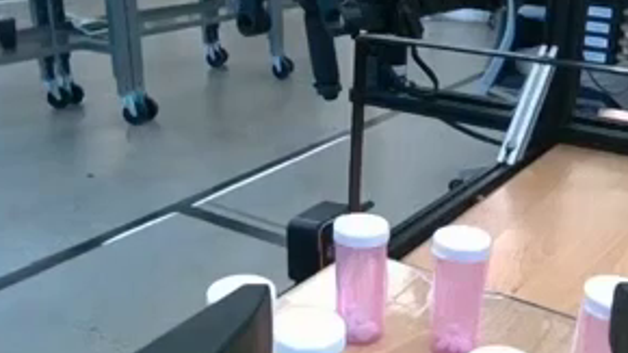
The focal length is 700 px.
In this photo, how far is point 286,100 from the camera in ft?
12.674

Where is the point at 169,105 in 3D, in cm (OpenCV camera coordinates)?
(-73.5, -36.8, 377.6)

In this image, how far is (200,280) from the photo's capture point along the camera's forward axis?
6.686ft

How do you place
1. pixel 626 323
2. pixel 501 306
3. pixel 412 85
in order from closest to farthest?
pixel 626 323
pixel 501 306
pixel 412 85

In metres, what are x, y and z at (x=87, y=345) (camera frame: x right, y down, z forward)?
(-0.543, 0.411, 1.755)

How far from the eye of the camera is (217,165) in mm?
2934

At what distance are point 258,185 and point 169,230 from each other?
0.471 meters

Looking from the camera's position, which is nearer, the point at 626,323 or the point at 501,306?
the point at 626,323

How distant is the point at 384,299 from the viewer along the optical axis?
355mm

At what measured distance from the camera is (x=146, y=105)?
11.677 feet

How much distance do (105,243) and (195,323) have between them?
229.2cm

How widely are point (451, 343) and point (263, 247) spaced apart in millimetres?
1908

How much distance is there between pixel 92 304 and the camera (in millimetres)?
1929

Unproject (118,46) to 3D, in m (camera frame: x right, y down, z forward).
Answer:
(-0.905, -0.605, 3.430)

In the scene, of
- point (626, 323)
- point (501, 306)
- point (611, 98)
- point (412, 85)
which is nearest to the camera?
point (626, 323)

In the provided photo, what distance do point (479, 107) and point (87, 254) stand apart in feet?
5.341

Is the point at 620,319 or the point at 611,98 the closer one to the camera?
the point at 620,319

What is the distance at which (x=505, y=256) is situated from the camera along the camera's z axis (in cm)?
53.3

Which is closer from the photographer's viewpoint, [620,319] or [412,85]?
[620,319]

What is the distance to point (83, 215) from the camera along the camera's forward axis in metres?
2.484

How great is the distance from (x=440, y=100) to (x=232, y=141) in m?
2.346

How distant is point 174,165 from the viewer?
2.941 m

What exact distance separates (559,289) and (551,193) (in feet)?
0.615
